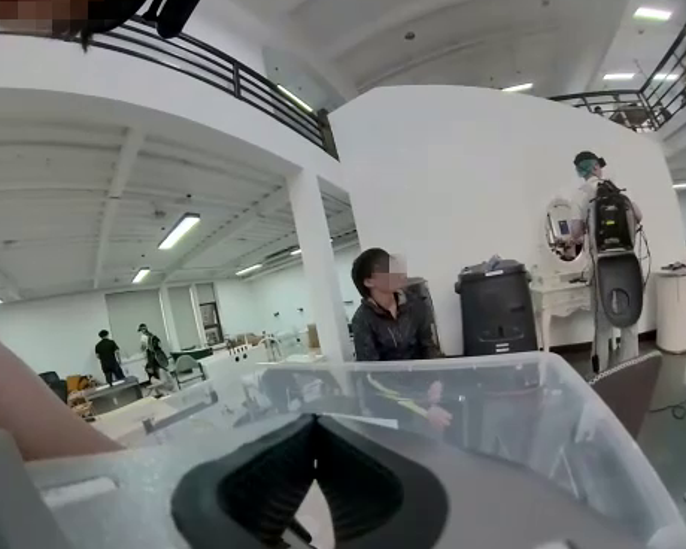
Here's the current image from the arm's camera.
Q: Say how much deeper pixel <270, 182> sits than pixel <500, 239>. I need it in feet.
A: Approx. 1.7 ft.
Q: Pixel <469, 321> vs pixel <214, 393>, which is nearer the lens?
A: Pixel <214, 393>.
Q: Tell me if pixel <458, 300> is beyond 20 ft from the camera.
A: No.
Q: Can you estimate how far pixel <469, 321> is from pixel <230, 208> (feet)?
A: Approx. 10.7 ft.
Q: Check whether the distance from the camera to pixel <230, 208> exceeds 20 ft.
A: No.
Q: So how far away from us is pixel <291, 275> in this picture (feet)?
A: Approx. 20.3 ft.
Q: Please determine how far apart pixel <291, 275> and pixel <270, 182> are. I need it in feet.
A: Approx. 12.2 ft.
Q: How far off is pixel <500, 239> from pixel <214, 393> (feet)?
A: Approx. 9.0 ft.
